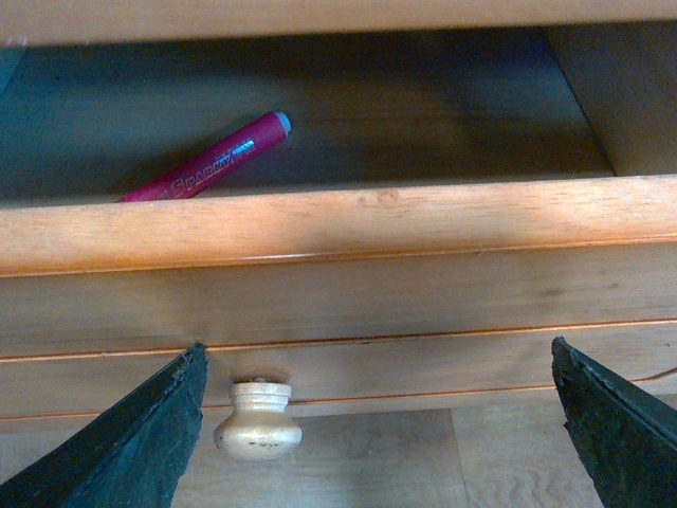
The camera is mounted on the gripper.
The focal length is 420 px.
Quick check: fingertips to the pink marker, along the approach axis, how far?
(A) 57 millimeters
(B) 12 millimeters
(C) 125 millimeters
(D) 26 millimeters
(C) 125 millimeters
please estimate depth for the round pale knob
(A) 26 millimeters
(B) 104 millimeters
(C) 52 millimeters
(B) 104 millimeters
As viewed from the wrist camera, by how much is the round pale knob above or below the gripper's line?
down by 17 millimeters
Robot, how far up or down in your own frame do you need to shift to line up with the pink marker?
up by 10 millimeters
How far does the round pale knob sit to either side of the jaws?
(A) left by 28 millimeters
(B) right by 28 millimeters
(A) left by 28 millimeters
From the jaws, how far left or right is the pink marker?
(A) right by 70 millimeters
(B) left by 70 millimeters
(B) left by 70 millimeters
